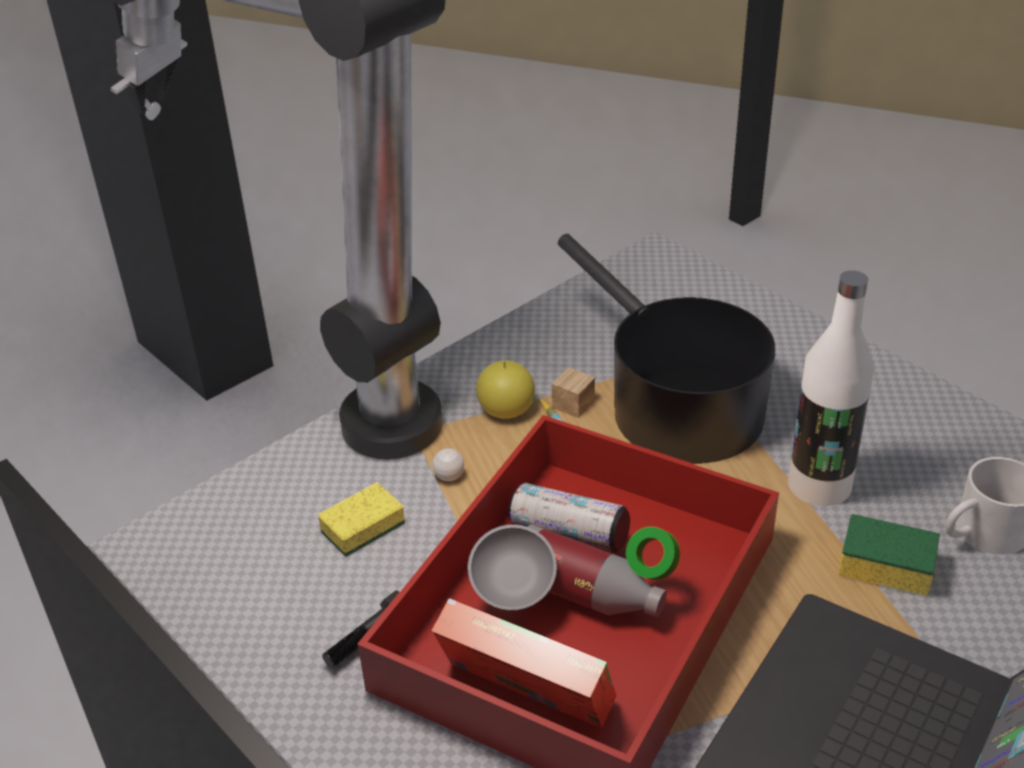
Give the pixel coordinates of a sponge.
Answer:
(889, 554)

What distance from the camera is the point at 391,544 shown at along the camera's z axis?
4.897 feet

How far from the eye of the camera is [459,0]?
4.561 m

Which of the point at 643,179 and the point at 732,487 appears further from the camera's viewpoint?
the point at 643,179

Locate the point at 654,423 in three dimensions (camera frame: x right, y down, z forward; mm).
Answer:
(174, 48, 1562)

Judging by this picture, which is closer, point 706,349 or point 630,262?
point 706,349

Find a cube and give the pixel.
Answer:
[573,392]

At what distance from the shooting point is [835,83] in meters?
4.225

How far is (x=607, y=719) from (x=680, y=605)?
0.568 ft

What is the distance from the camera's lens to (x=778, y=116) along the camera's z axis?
420.5cm

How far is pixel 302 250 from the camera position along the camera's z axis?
365.3 cm

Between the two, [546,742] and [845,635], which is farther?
[845,635]

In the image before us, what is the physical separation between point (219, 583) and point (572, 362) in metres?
0.573

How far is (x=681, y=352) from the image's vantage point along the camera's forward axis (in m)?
1.715

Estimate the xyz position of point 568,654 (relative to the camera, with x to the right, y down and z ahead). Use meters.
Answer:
(0.055, 0.262, 1.238)

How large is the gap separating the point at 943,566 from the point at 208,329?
202.4 centimetres

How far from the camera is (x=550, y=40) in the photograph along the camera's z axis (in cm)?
452.2

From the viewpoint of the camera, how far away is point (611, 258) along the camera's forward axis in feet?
6.402

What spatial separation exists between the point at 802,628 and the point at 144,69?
40.90 inches
